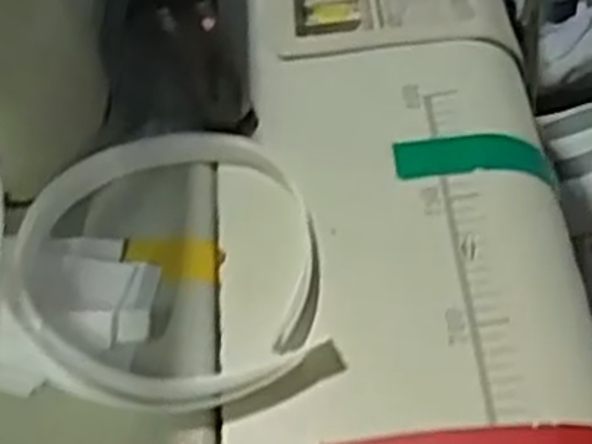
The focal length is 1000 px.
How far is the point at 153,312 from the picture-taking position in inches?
12.25

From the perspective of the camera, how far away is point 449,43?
14.85 inches

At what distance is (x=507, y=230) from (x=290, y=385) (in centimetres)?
8.8

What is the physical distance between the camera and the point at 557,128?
0.774 metres

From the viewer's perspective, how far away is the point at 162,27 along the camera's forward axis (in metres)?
0.383

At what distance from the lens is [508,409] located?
0.278 metres

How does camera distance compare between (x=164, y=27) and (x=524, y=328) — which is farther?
(x=164, y=27)

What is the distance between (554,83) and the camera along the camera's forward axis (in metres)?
0.867

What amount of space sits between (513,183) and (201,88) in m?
0.118

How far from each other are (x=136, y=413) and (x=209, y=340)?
3.2cm

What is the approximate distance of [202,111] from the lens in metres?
0.364

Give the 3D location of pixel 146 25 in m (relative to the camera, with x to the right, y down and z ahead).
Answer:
(-0.056, -0.074, 0.381)

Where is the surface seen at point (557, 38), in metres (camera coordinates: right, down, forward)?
(0.230, -0.161, 0.868)

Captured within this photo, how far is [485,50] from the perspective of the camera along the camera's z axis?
379mm

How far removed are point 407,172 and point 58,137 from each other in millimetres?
119

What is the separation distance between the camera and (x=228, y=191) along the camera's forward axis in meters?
0.350

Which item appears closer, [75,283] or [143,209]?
[75,283]

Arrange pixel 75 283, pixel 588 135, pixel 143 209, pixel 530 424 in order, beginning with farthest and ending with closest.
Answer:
pixel 588 135
pixel 143 209
pixel 75 283
pixel 530 424

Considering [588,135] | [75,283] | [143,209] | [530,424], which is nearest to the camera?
[530,424]

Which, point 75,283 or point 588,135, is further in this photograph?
point 588,135

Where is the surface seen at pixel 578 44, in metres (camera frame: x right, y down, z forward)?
(0.247, -0.156, 0.864)

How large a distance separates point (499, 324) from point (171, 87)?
0.505 feet

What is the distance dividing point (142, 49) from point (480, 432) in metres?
0.192
